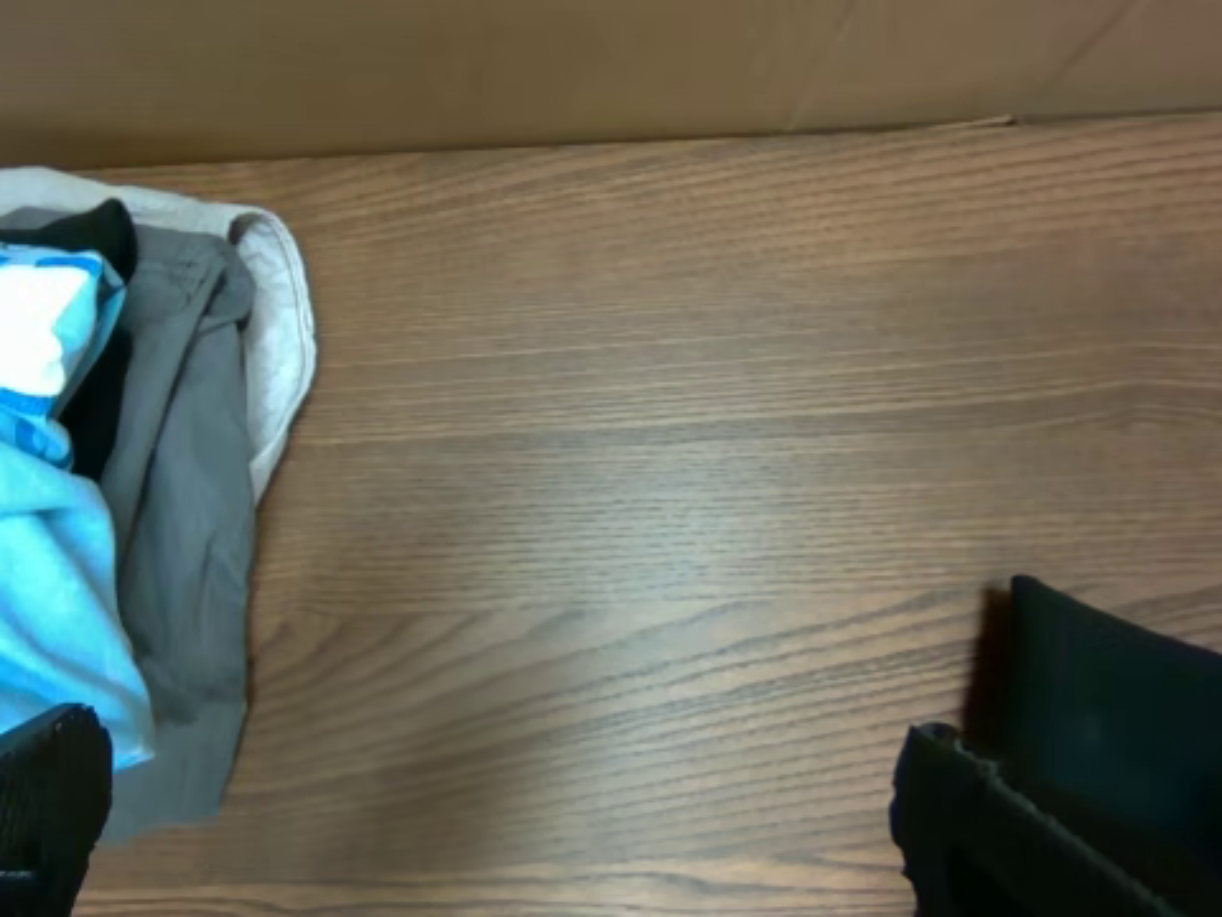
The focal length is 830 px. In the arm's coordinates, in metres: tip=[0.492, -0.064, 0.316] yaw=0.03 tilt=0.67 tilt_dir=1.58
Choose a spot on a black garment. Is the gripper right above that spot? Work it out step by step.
Black garment: pixel (1101, 762)
Where the gripper would land: (494, 668)
Offset right in the picture ~ 0.264 m
Offset up in the picture ~ -0.039 m
Picture right, in the arm's axes = (cos(yaw), sin(yaw)) = (cos(0.03), sin(0.03)) = (1.000, 0.030)
Picture up, in the arm's axes = (-sin(yaw), cos(yaw)) = (-0.030, 1.000)
Move = offset right * picture right + offset up * picture up = 0.264 * (1.000, 0.030) + (-0.039) * (-0.030, 1.000) = (0.265, -0.031) m
Target = tip + move = (0.492, -0.064) + (0.265, -0.031) = (0.757, -0.095) m
Length of the move = sqrt(0.265**2 + (-0.031)**2) = 0.267 m
Lined up (within 0.02 m)? 0.267 >= 0.02, so no
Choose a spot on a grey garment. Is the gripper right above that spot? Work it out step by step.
Grey garment: pixel (179, 495)
Where the gripper would land: (494, 668)
Offset right in the picture ~ -0.131 m
Offset up in the picture ~ 0.071 m
Picture right, in the arm's axes = (cos(yaw), sin(yaw)) = (cos(0.03), sin(0.03)) = (1.000, 0.030)
Picture up, in the arm's axes = (-sin(yaw), cos(yaw)) = (-0.030, 1.000)
Move = offset right * picture right + offset up * picture up = -0.131 * (1.000, 0.030) + 0.071 * (-0.030, 1.000) = (-0.133, 0.067) m
Target = tip + move = (0.492, -0.064) + (-0.133, 0.067) = (0.359, 0.003) m
Length of the move = sqrt((-0.133)**2 + 0.067**2) = 0.149 m
Lined up (within 0.02 m)? 0.149 >= 0.02, so no
